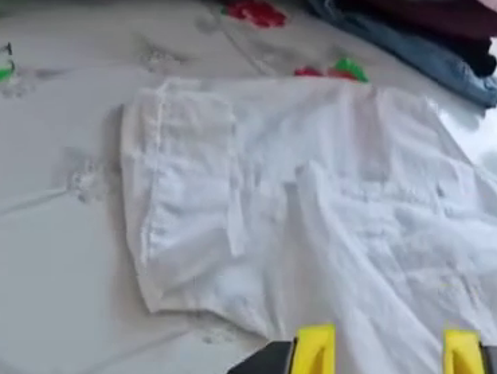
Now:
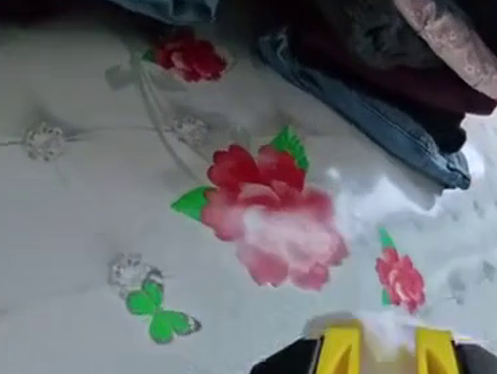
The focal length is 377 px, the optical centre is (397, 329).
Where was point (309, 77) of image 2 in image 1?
[354, 21]
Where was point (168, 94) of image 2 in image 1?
[248, 36]
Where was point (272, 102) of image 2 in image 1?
[329, 41]
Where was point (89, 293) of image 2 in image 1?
[217, 157]
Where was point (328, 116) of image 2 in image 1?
[375, 52]
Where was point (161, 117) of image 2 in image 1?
[247, 50]
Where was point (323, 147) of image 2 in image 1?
[376, 74]
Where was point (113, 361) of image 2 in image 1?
[242, 202]
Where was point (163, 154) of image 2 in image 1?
[256, 72]
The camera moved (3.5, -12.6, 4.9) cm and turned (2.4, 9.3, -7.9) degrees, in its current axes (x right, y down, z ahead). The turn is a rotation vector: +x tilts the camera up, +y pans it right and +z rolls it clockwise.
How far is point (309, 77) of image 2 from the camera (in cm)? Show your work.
Same point in image 1: (354, 21)
Lens distortion: too large to triangulate
Depth ~ 40.0 cm
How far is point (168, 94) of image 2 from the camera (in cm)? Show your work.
Same point in image 1: (248, 36)
Lens distortion: too large to triangulate
Depth ~ 26.8 cm
